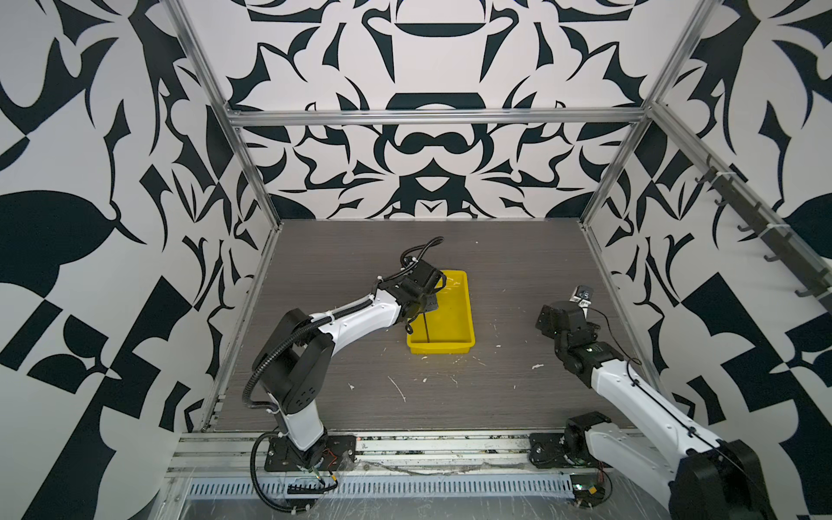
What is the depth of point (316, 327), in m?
0.49
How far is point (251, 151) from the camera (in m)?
1.05
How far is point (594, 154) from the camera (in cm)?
106.9
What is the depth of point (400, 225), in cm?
125.6
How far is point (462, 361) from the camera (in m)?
0.90
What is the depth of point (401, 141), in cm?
104.0
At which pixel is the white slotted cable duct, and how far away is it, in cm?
(477, 485), 71.6 cm
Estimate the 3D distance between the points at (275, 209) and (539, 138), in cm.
96.3
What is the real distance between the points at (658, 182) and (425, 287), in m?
0.74
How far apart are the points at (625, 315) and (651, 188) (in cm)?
39.5
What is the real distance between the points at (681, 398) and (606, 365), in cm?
46.4
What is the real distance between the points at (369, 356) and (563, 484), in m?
0.54
